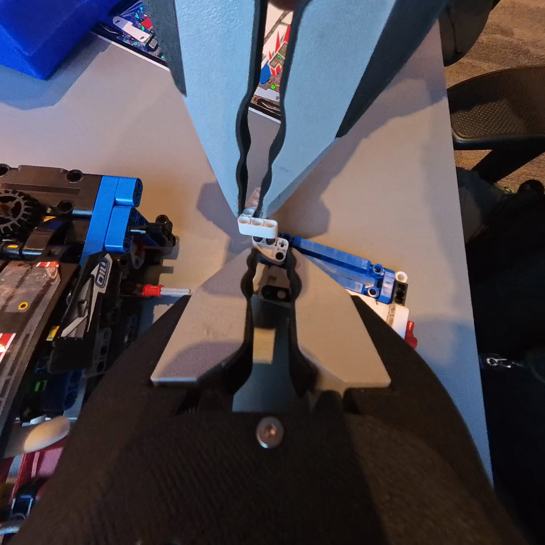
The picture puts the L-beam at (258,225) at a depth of 13 cm.
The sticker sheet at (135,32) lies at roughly 20 cm from the camera.
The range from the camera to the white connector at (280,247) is 14 cm.
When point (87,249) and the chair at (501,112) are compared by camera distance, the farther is the chair at (501,112).
